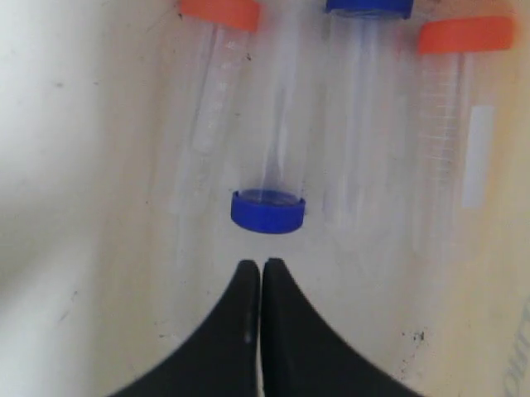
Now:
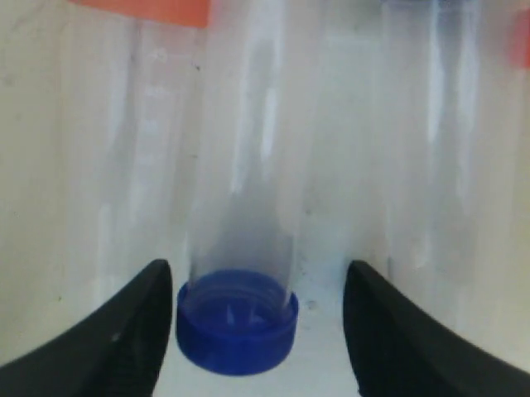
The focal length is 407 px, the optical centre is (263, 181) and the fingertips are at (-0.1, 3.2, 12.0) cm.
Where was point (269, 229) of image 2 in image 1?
[286, 171]
